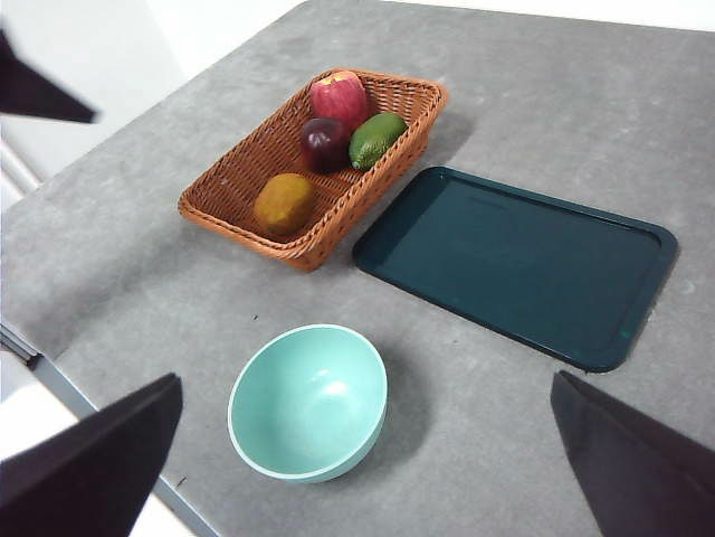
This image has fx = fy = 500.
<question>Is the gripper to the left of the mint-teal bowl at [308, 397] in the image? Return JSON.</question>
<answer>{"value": false}</answer>
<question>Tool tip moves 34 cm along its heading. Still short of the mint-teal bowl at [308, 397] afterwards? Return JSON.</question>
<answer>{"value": false}</answer>
